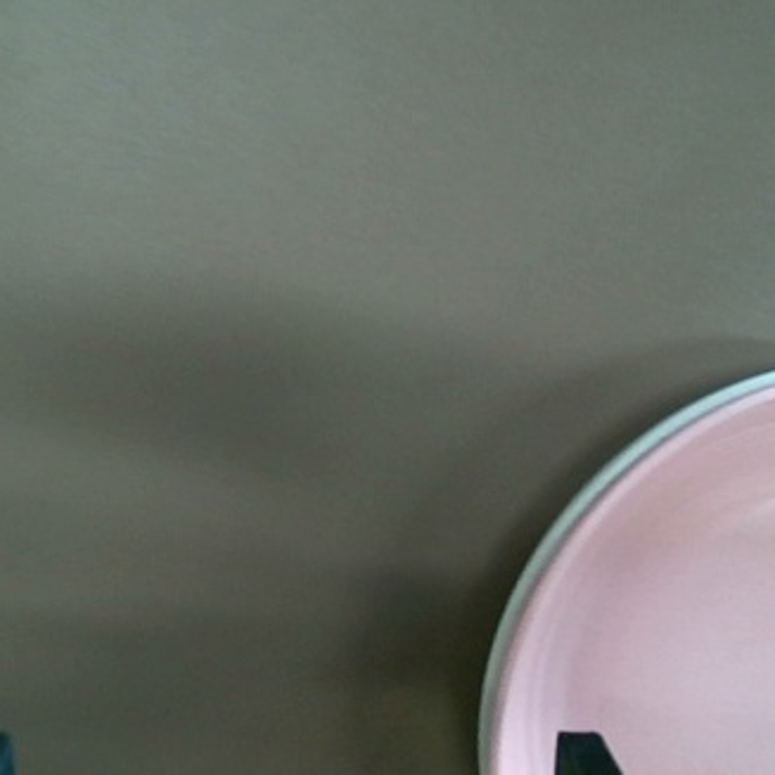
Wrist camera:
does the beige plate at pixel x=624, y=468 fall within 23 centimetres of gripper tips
yes

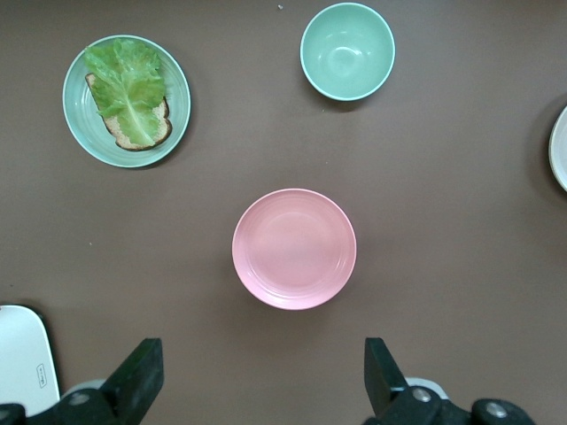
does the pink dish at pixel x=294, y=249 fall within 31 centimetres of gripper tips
no

